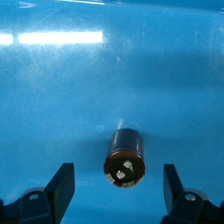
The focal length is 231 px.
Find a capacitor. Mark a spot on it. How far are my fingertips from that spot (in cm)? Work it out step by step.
Where the fingertips would meet: pixel (118, 182), depth ≈ 16.4 cm
Capacitor: pixel (125, 159), depth ≈ 16.0 cm
Forward = object depth - fingertip depth = 16.0 - 16.4 = -0.4 cm
Right of the fingertips ≈ 0.5 cm
Down from the fingertips ≈ -1.8 cm
Straight-line distance = √(forward² + right² + down²) = √((-0.4)² + 0.5² + (-1.8)²) = 1.9 cm
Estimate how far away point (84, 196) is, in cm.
21.9
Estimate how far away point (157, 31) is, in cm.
19.2
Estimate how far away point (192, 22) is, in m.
0.191
